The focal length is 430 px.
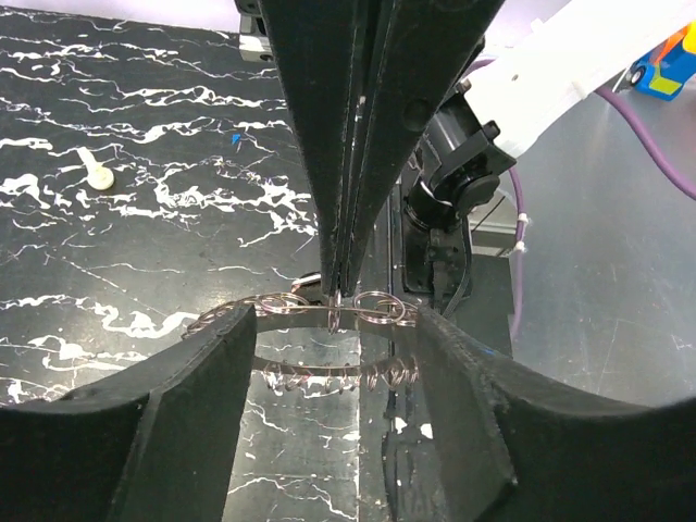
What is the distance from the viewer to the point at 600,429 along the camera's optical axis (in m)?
0.045

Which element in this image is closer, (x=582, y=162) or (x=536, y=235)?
(x=536, y=235)

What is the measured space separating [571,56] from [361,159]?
9.93 inches

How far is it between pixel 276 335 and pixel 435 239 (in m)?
0.191

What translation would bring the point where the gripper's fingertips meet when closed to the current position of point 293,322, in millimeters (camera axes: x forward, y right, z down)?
(25, -17, 6)

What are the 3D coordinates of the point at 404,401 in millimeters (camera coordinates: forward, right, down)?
(388, 58, 125)

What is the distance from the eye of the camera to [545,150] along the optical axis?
1.750 ft

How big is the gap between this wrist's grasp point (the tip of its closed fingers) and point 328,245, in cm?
2.5

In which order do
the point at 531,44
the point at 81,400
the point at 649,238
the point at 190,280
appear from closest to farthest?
the point at 81,400 → the point at 531,44 → the point at 190,280 → the point at 649,238

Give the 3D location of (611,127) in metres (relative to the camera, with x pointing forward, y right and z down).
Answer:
(0.565, 0.364, -0.183)

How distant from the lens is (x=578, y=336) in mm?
432

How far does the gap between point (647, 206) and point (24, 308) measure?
0.683 meters

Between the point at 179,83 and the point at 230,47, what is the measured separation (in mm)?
86

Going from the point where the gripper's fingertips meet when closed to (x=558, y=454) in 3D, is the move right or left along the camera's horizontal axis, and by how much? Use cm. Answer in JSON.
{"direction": "right", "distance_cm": 3.0}

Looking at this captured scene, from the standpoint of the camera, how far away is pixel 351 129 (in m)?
0.115

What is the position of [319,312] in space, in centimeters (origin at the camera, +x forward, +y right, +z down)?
(17.2, -0.8, 1.9)

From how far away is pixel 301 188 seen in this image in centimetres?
46.4

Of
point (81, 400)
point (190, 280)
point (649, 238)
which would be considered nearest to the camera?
point (81, 400)

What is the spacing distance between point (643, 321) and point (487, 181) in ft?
0.850

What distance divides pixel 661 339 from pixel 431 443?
278mm

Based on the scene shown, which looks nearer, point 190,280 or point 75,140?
point 190,280

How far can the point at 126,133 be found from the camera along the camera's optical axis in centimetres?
46.7

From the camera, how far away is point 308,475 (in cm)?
35.0

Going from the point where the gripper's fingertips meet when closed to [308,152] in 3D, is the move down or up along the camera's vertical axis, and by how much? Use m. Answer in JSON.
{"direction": "up", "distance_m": 0.049}

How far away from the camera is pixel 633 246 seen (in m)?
0.488

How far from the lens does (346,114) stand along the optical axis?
11.0 centimetres

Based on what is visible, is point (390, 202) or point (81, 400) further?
point (390, 202)
